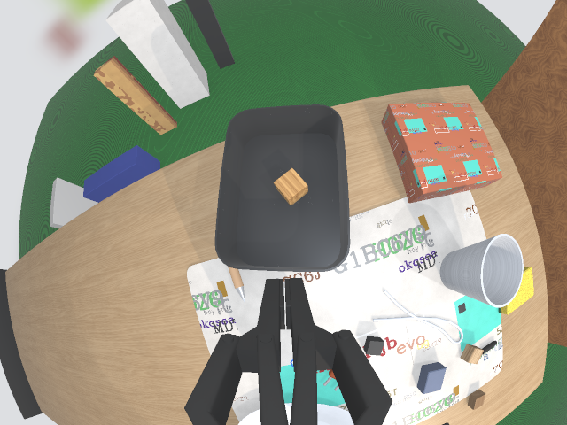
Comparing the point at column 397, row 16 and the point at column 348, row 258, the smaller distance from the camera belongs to the point at column 348, row 258.
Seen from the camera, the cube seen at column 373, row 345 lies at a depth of 23.9 cm.
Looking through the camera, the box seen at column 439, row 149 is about 25.2 cm away.
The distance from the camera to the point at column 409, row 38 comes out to 142.6 cm.
